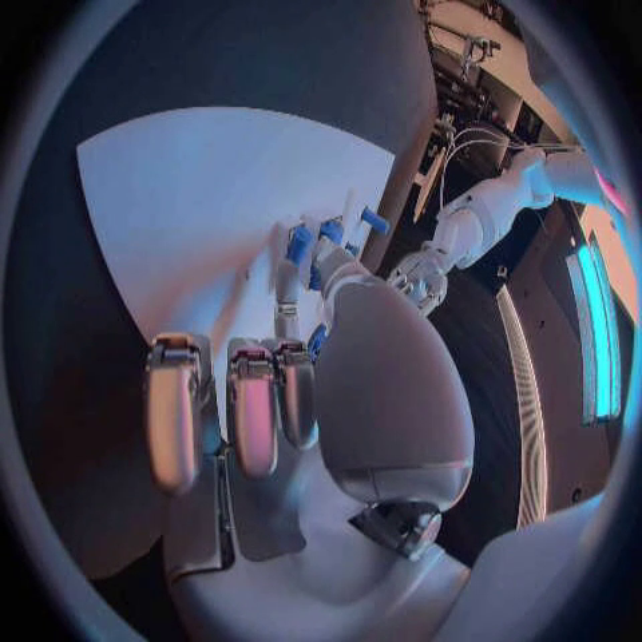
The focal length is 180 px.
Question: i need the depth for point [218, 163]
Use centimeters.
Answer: roughly 7.6cm

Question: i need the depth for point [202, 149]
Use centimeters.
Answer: roughly 6.4cm

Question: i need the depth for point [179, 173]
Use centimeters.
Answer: roughly 6.1cm

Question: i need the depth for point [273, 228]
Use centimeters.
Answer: roughly 14.0cm

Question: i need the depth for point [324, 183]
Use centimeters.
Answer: roughly 16.1cm

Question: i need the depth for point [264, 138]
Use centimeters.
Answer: roughly 8.8cm

